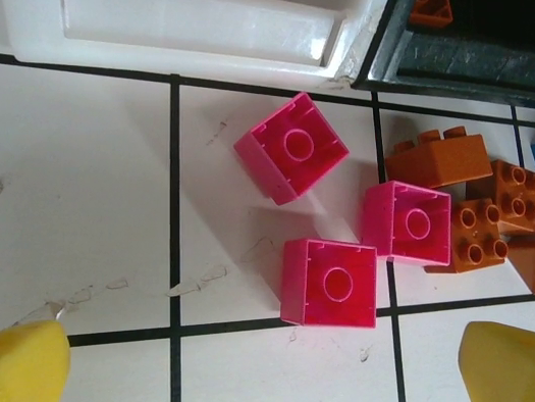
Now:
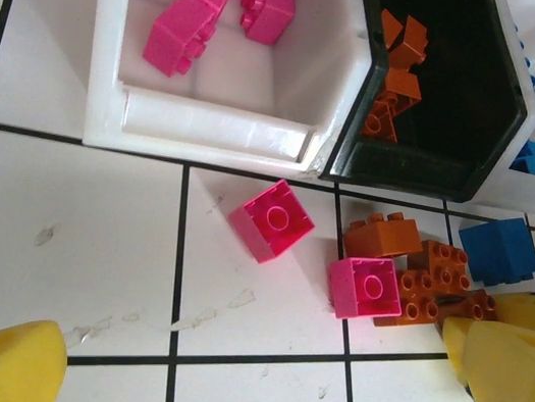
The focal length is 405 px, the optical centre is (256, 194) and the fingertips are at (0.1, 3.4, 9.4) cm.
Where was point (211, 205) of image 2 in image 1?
[212, 135]
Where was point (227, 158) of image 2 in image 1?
[225, 67]
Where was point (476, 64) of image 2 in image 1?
out of view
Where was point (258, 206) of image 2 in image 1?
[271, 130]
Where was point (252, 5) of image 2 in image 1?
out of view
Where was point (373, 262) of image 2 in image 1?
[421, 195]
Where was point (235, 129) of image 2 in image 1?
[231, 22]
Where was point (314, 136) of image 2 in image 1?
[343, 25]
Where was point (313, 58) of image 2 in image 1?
out of view
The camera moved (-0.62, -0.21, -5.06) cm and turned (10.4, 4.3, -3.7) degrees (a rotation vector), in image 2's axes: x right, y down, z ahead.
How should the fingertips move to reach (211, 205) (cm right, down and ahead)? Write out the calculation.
Same point in image 1: (212, 135)
Lens distortion: small
Without the rotation = (212, 135) rotated by (-10.4, -4.3, 3.7) degrees = (183, 205)
Parallax in x = 183 − 211 = -28 px
Pixels from centre = 183 − 256 = -73 px
Depth = (focal length × move right − pixels from centre × move ahead) ÷ parallax = (405 × (-0.62) − (-73) × (-5.06)) ÷ (-28) = (-251.1 − 369.38) ÷ (-28) = -620.48 ÷ (-28) = 22.2 cm
Right of the camera = (x − centre x) × depth ÷ focal length = (211 − 256) × 22.2 ÷ 405 = -2.5 cm
Down from the camera = (y − centre y) × depth ÷ focal length = (205 − 194) × 22.2 ÷ 405 = 0.6 cm
From the fingertips = (right, down, depth) − fingertips = (-2.5, 0.6, 22.2) − (0.1, 3.4, 9.4) = (-2.6, -2.8, 12.8) cm
If I closed now, would that point be between the fingertips? no
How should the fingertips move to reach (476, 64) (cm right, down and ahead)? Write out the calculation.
Same point in image 1: out of view, so can't triangulate
Depth by eye ≈ 26.8 cm
Right of the camera ≈ 14.7 cm
Down from the camera ≈ -8.7 cm
From the fingertips = (right, down, depth) − fingertips = (14.7, -8.7, 26.8) − (0.1, 3.4, 9.4) = (14.6, -12.1, 17.4) cm
If I closed now, would that point be between the fingertips? no
